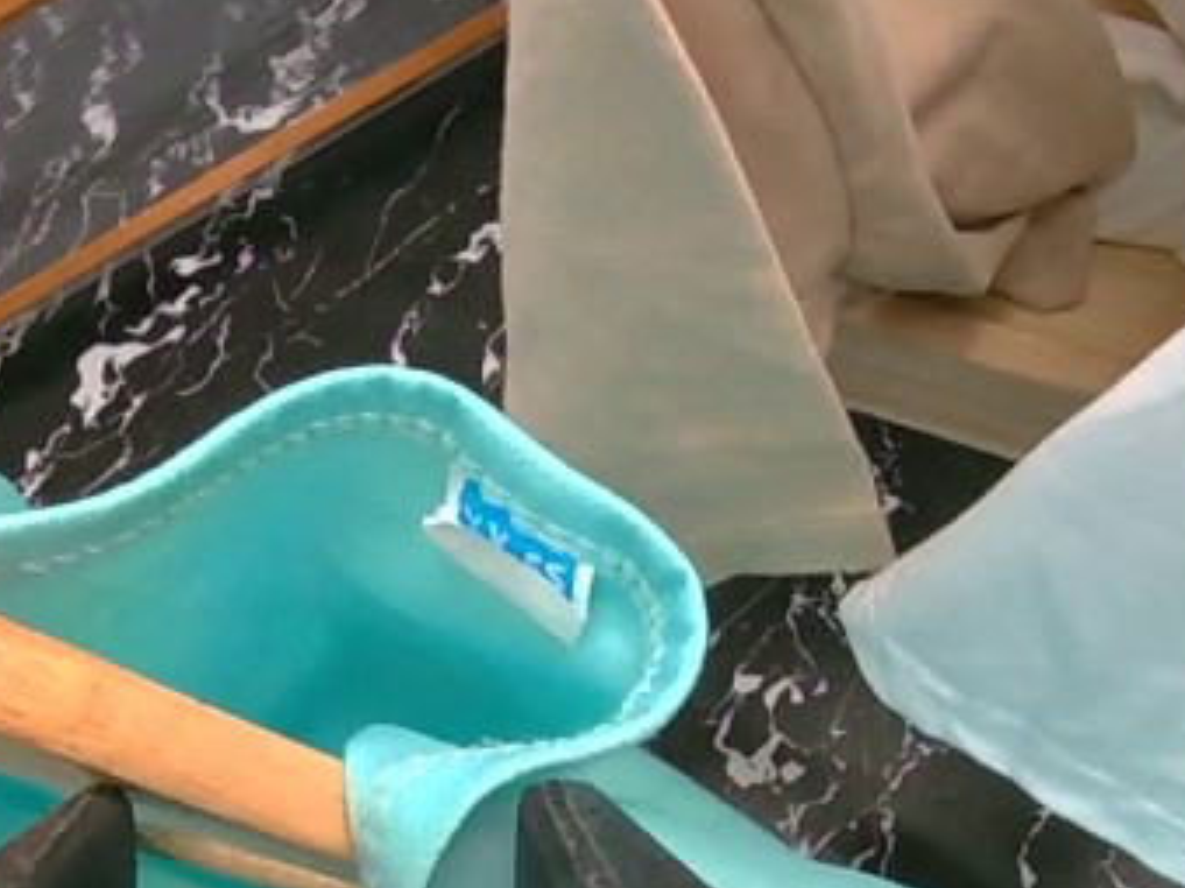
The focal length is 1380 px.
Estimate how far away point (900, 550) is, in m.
0.470
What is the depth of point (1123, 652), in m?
0.239
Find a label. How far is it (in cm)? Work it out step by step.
Location: (480, 529)
Edges: (446, 500), (587, 610)
Size in the image = sqrt((587 - 446)^2 + (610 - 500)^2) = 179 px
Real size ≈ 2.3 cm
Distance = focal length * real size / size in the image = 1380 * 2.3 / 179 = 17.7 cm
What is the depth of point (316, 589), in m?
0.191
